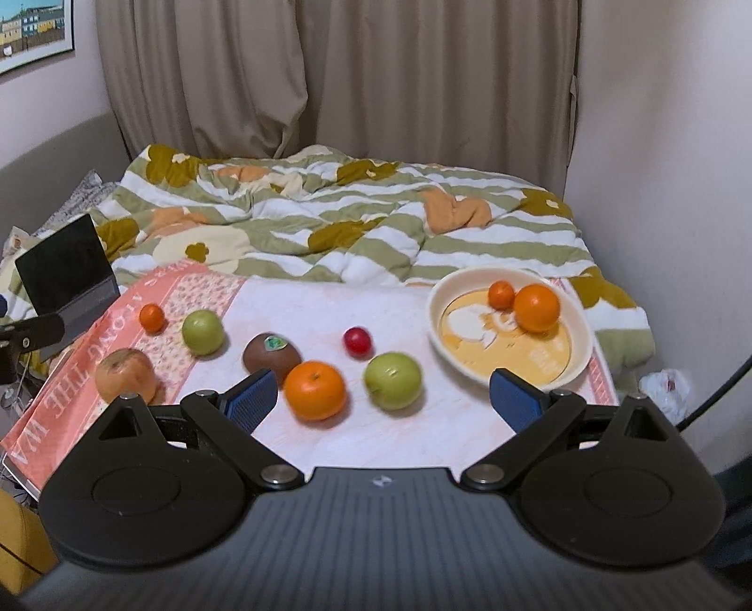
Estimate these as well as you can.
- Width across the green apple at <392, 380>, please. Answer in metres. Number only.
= 0.052
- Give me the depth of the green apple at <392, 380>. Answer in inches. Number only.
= 11.8
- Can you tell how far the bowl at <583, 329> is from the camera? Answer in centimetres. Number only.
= 36.3
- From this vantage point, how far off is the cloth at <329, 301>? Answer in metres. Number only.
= 0.442
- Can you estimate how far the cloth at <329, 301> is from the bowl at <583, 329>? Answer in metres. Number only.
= 0.313
